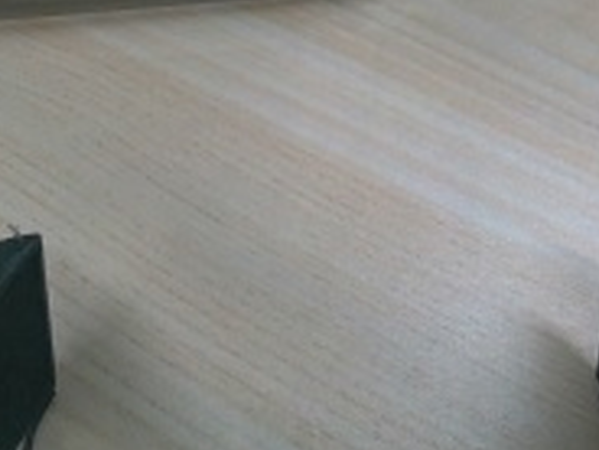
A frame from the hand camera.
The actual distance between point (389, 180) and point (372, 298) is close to 0.022 m.
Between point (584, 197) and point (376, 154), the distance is 0.035 m.
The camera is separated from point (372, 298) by 0.110 m.
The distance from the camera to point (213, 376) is 0.103 m.
